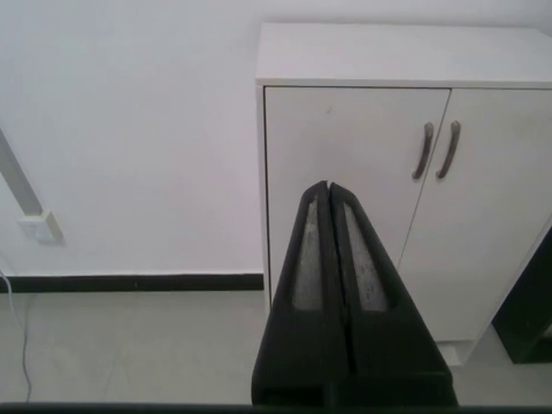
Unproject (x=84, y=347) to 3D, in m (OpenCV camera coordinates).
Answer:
(-0.495, 0.366, 0.996)

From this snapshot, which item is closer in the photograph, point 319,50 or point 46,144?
point 319,50

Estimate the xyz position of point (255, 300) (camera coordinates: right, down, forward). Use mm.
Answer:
(-56, 269, 1083)

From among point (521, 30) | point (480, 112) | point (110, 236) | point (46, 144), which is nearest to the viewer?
point (480, 112)

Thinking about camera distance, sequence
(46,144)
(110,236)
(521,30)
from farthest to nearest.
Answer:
(110,236)
(46,144)
(521,30)

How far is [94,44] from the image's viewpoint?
68.4 centimetres

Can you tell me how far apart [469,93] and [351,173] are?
180 mm

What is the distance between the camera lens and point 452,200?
0.571 metres

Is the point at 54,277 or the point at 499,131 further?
the point at 54,277

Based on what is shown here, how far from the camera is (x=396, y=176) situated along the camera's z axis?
0.538 metres

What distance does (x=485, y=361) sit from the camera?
95.0 cm

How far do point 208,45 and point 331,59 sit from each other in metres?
0.288

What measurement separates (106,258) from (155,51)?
23.09 inches

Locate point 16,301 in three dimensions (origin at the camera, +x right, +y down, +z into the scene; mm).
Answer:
(-731, 269, 1097)

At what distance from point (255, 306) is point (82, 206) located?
20.24 inches

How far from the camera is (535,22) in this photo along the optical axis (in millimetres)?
660

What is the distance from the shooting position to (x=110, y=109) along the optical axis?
760mm

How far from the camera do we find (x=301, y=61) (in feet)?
1.586

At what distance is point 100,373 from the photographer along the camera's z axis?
3.115 feet

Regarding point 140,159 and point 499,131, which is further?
point 140,159

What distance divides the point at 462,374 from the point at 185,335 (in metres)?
0.726

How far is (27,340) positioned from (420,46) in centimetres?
114.8

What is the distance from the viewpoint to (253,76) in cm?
70.8
